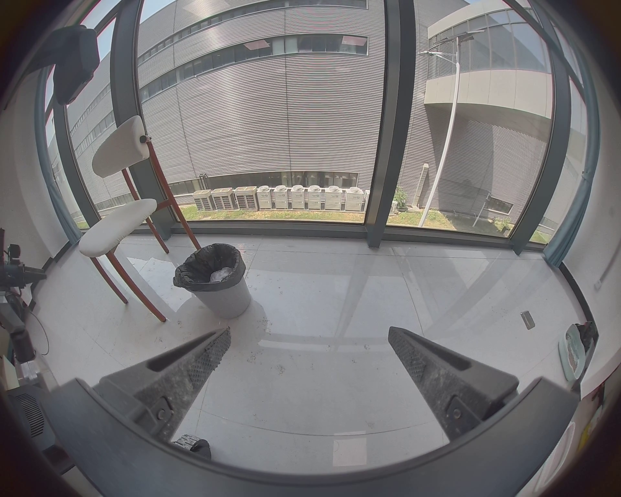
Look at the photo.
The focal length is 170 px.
Query: Point 357,144 — depth (mm)?
Result: Approx. 743 mm
Query: how far is it point 172,321 to point 326,295
I need it in mm.
Result: Approx. 712 mm
Query: Give me the range from the camera to point 339,261. I need it in mm.
Result: Approx. 873 mm
Query: Check the photo: how much farther is point 343,170 than point 266,369 (mm)?
Result: Approx. 349 mm
Query: Would you say point 326,295 is behind point 214,209, depth-wise, from the camera's view?
Result: No
Query: Would point 172,321 be more than 300 mm from the camera in this shot?
Result: Yes
